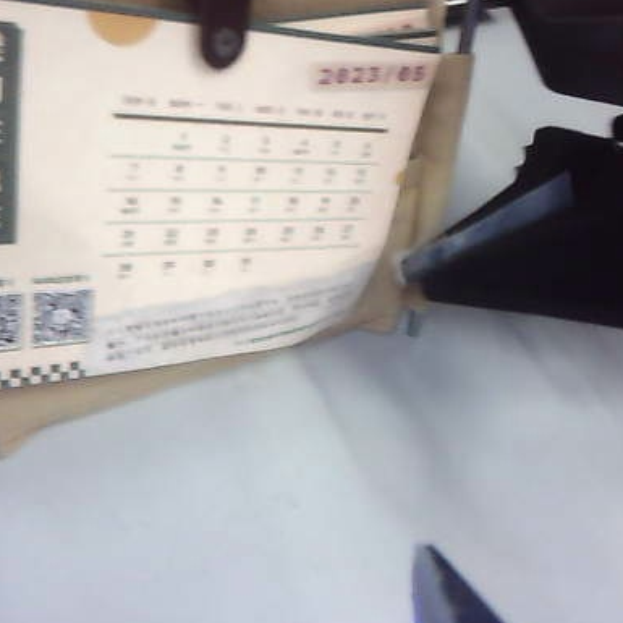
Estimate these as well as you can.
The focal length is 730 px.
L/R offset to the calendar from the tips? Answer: Centering the tool tip on the calendar calls for a sideways translation of 23 mm left.
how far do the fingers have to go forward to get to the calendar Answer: The forward offset of the calendar from the gripper's fingertips along the tool axis is 129 mm.
